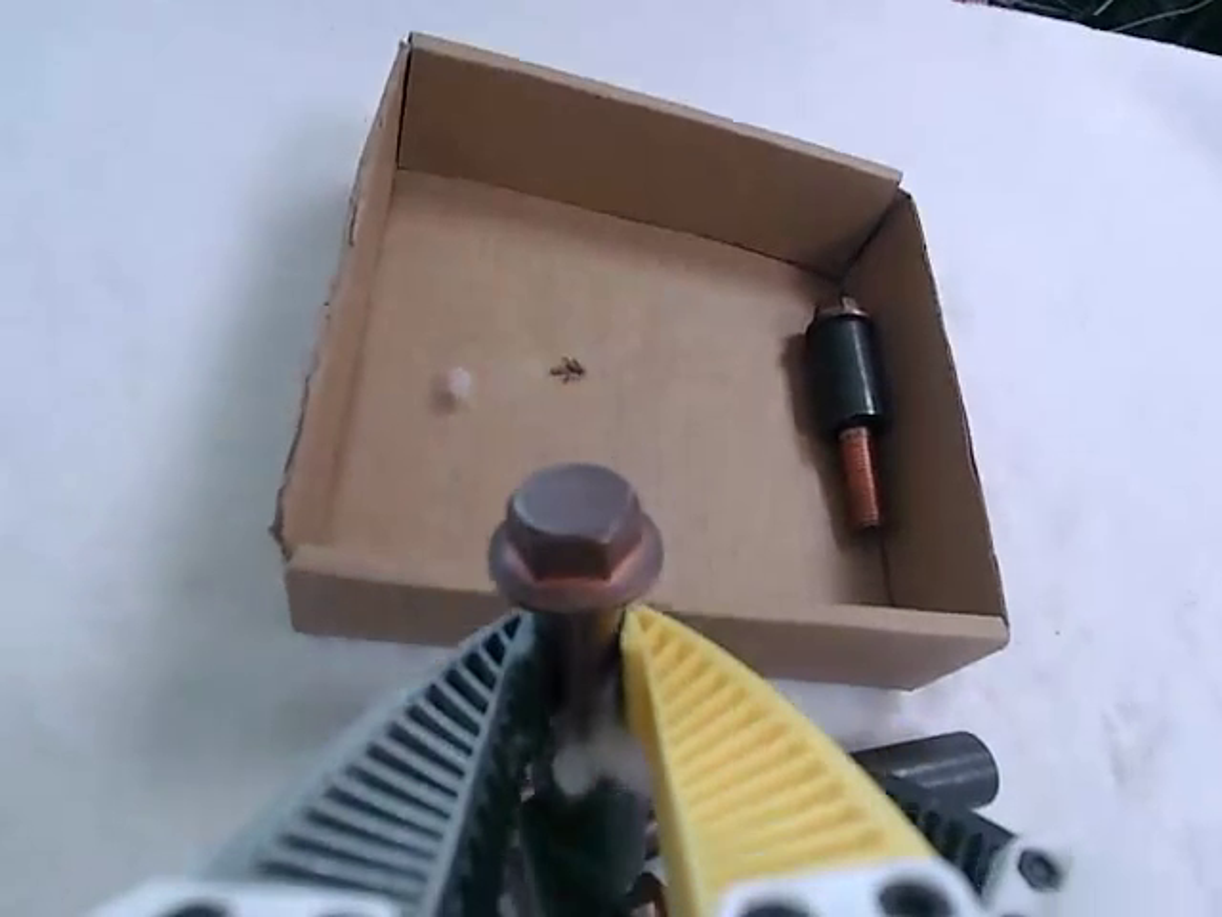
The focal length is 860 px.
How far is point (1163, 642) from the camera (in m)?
0.26
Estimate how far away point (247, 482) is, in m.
0.19
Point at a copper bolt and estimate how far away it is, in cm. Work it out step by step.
Location: (575, 539)
Edges: (489, 555), (621, 613)
Span in the image = sqrt((621 - 489)^2 + (613 - 555)^2) = 144 px
True span: about 1.9 cm
Depth = focal length * true span / span in the image = 860 * 1.9 / 144 = 11.3 cm
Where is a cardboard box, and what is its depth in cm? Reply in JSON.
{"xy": [631, 144], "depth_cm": 25.6}
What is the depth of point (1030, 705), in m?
0.23
